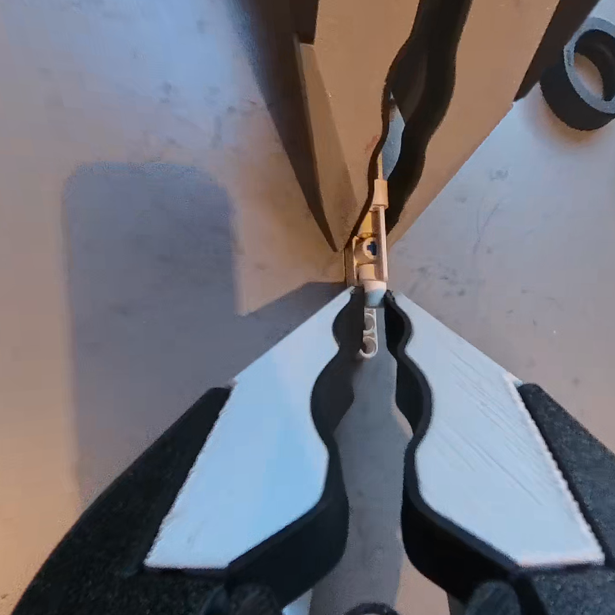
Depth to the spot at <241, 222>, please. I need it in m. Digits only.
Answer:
0.163
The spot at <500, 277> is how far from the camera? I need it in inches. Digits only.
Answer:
7.1
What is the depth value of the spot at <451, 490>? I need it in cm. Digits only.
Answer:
6.9
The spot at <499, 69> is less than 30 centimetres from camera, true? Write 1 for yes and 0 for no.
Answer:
1
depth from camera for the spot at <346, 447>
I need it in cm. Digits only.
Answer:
15.9
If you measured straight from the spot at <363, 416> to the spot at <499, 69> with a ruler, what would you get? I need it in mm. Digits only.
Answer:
115
